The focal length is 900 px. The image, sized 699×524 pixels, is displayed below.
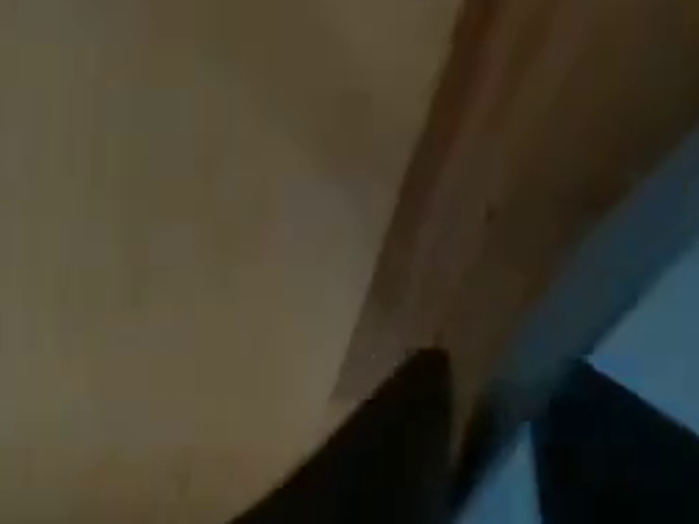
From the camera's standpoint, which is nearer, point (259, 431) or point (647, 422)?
point (647, 422)

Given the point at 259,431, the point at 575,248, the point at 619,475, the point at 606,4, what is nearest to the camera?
the point at 619,475

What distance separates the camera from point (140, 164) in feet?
0.33

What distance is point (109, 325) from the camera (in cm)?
11.6

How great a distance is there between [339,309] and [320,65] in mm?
37

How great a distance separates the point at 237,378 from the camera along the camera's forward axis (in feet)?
0.41

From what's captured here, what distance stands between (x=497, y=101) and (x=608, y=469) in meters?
0.04

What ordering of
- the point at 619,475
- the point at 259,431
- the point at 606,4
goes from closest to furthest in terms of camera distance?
the point at 619,475 → the point at 606,4 → the point at 259,431

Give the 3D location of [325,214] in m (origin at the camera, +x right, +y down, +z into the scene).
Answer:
(-0.003, -0.006, 0.109)

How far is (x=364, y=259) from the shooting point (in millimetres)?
115

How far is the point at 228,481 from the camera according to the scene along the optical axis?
0.469 feet

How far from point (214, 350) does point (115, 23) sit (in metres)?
0.05

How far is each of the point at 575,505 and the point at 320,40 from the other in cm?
5.3

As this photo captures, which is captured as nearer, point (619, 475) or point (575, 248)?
point (619, 475)

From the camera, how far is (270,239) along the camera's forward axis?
110 mm

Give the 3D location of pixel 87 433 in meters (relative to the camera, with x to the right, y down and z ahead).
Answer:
(-0.036, 0.024, 0.129)

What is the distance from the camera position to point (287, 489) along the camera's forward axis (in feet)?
0.23

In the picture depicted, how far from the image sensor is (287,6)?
0.09 metres

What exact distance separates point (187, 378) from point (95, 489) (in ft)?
0.09

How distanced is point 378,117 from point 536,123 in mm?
19

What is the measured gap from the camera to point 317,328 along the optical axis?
0.12 metres

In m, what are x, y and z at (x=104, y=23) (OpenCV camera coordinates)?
(-0.023, -0.023, 0.088)
